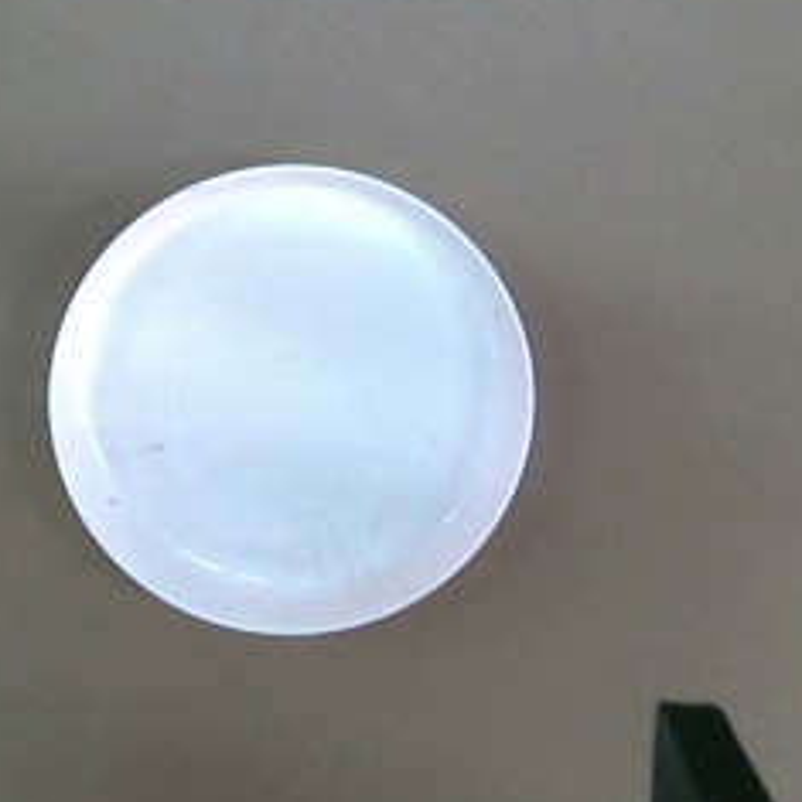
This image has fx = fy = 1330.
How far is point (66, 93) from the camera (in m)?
0.502
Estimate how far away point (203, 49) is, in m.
0.501
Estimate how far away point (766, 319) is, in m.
0.525
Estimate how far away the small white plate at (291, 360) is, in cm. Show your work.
True size ~ 18.6 cm
Edge pixels: (124, 568), (459, 232)
Apparent size = sqrt((459 - 124)**2 + (568 - 232)**2) = 474 px
Distance = focal length * true size / apparent size = 1330 * 18.6 / 474 = 52.2 cm
